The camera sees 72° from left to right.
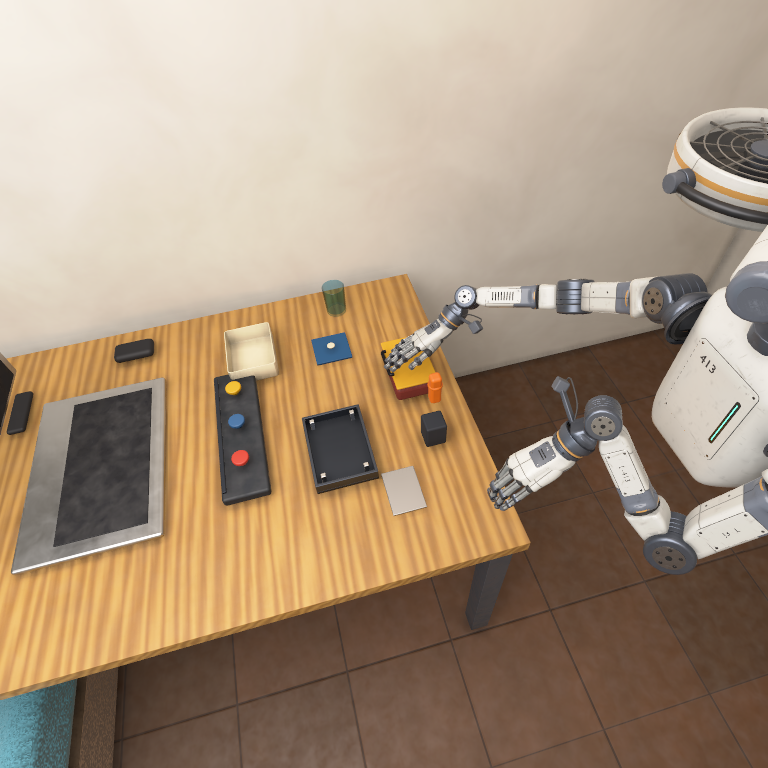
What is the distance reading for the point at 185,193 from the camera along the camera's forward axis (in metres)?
1.506

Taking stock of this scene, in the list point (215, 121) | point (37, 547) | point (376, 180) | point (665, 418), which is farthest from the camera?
point (376, 180)

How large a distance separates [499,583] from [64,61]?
1690mm

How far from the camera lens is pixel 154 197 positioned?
1.492 meters

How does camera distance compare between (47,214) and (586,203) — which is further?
(586,203)

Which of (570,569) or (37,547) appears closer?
(37,547)

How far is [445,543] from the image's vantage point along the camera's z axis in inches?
47.99

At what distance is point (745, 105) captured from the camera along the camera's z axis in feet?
5.798

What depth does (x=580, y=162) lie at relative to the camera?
176.9 cm

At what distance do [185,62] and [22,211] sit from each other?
612 millimetres

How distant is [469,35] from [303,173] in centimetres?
57.5

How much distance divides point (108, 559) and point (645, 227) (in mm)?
2143

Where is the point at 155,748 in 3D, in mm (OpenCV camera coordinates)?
(-704, 1124, 1618)

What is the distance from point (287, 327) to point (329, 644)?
1077mm

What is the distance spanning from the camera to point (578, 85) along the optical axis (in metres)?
1.565

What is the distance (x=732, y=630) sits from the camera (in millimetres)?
1741

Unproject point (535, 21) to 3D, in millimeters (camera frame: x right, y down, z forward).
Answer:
(405, -968, 1401)

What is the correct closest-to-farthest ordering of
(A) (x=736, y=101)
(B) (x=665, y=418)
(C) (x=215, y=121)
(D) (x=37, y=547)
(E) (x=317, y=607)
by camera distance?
(B) (x=665, y=418) < (E) (x=317, y=607) < (D) (x=37, y=547) < (C) (x=215, y=121) < (A) (x=736, y=101)

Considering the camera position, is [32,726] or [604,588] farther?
[604,588]

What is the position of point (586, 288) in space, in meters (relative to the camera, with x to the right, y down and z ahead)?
(0.434, -0.205, 1.126)

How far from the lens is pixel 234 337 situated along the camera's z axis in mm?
1648

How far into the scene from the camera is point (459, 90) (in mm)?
1486

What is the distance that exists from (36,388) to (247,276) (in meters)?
0.725
